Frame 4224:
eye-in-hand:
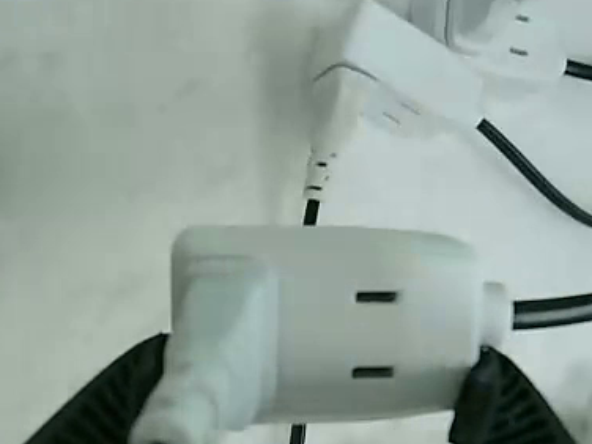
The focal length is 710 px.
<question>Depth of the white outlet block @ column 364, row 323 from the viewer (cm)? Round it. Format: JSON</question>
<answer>{"estimate_cm": 13}</answer>
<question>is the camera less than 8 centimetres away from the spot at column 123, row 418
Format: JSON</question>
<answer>{"estimate": false}</answer>
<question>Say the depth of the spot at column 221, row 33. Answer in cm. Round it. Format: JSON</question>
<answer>{"estimate_cm": 23}</answer>
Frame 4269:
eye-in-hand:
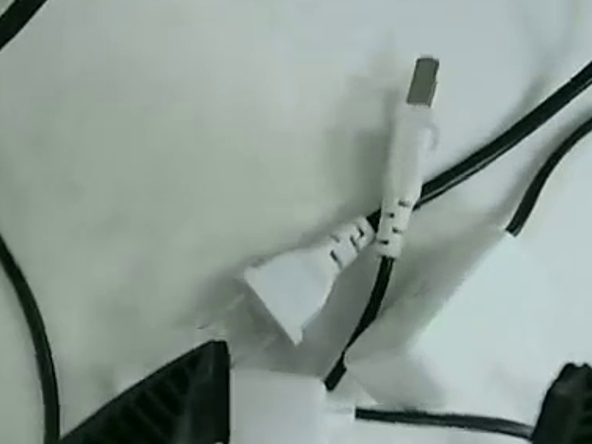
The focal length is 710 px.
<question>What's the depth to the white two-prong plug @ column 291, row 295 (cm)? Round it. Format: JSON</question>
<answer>{"estimate_cm": 18}</answer>
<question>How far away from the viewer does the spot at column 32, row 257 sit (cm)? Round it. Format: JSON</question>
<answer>{"estimate_cm": 18}</answer>
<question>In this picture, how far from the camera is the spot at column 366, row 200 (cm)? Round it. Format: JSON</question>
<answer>{"estimate_cm": 20}</answer>
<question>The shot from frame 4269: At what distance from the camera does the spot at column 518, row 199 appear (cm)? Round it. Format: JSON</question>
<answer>{"estimate_cm": 22}</answer>
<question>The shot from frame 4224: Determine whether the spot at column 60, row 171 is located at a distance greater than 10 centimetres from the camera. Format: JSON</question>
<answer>{"estimate": true}</answer>
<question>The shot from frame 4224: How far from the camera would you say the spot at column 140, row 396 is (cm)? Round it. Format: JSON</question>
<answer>{"estimate_cm": 12}</answer>
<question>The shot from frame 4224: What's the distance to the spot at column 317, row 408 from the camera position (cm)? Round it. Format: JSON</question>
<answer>{"estimate_cm": 13}</answer>
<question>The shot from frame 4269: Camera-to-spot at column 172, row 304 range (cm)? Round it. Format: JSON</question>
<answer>{"estimate_cm": 19}</answer>
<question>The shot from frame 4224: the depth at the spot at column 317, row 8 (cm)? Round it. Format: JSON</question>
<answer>{"estimate_cm": 24}</answer>
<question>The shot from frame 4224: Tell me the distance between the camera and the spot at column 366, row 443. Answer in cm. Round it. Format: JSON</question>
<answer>{"estimate_cm": 22}</answer>
